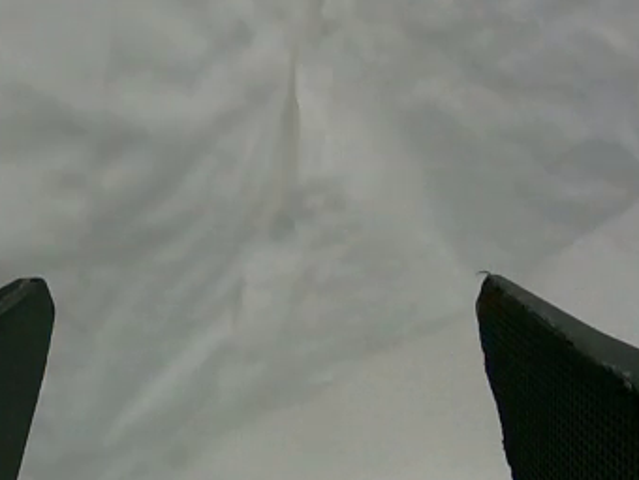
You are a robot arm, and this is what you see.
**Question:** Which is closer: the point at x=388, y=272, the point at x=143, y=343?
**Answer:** point at x=143, y=343

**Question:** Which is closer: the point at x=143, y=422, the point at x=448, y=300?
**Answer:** point at x=143, y=422

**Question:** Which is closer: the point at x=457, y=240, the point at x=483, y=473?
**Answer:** point at x=483, y=473

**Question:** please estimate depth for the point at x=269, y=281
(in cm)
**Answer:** 50.2

